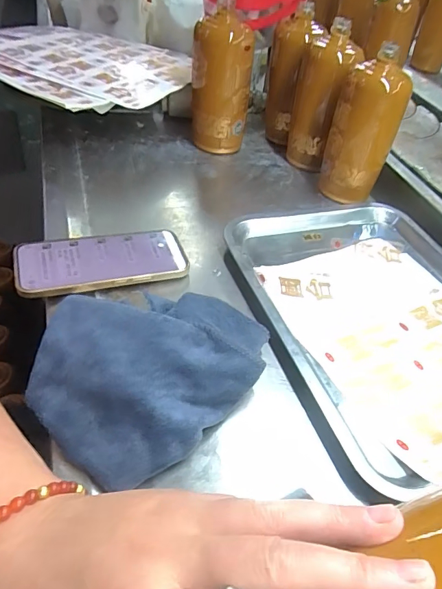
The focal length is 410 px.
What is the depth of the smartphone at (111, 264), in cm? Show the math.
Edge pixels: (13, 273), (185, 253)
True size across the view ≈ 17.4 cm
Size in the image = √((185 − 13)² + (273 − 253)²) = 173 px
Depth = focal length × true size / size in the image = 410 × 17.4 / 173 = 41.2 cm
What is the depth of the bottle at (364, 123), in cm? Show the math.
Edge pixels: (395, 44), (335, 201)
True size across the view ≈ 22.3 cm
Size in the image = √((395 − 335)² + (201 − 44)²) = 168 px
Depth = focal length × true size / size in the image = 410 × 22.3 / 168 = 54.4 cm
